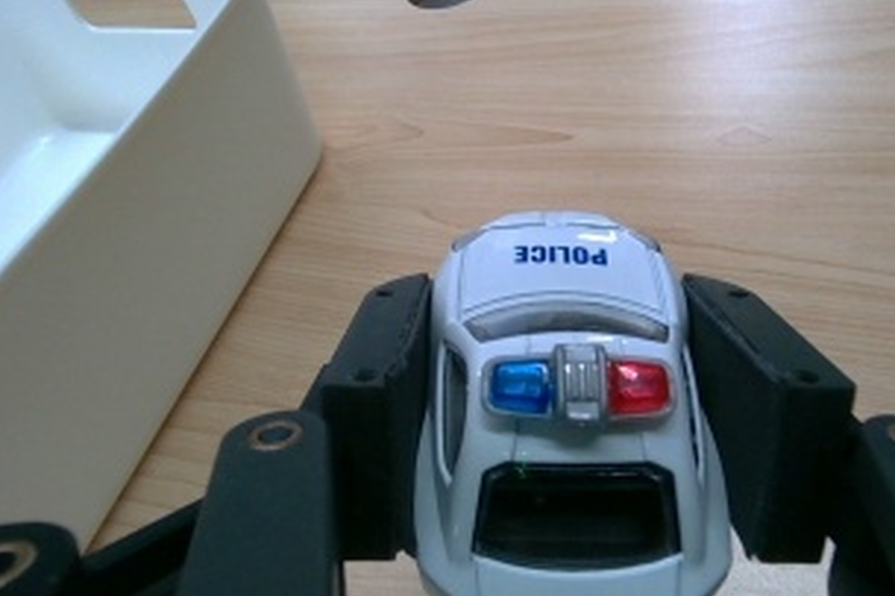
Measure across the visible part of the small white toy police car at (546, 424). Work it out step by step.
Actual size ~ 3.6 cm
Edge pixels: (425, 428), (703, 421)
Size in pixels = sqrt((703 - 425)**2 + (428 - 421)**2) = 278 px
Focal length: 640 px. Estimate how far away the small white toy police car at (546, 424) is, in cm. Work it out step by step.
Depth = focal length * actual size / size in pixels = 640 * 3.6 / 278 = 8.3 cm
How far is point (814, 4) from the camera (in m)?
0.319
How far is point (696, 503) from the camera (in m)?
0.074
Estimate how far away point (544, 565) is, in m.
0.072
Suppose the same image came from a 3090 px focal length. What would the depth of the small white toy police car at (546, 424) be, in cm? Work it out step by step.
Depth = focal length * actual size / size in pixels = 3090 * 3.6 / 278 = 40.0 cm
